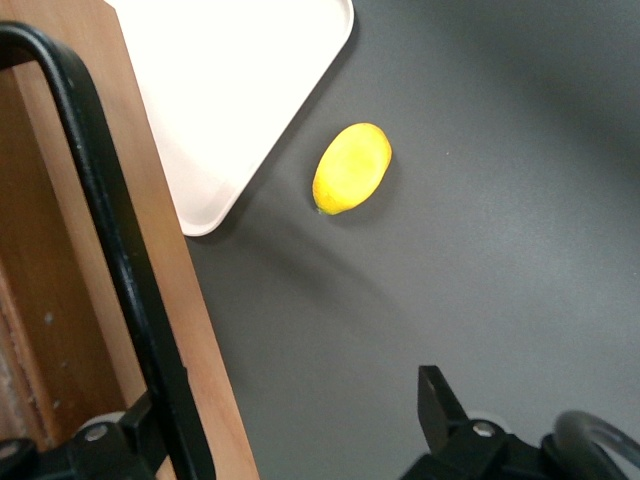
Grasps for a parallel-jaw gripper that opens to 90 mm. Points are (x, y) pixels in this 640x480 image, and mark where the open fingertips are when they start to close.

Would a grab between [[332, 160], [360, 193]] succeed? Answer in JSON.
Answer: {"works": false, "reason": "too_narrow"}

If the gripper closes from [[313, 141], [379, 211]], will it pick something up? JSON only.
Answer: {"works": true}

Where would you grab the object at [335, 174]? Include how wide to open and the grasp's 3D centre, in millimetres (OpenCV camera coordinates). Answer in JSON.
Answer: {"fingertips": [[316, 151], [387, 192]], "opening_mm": 74, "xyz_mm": [24, -62, 349]}

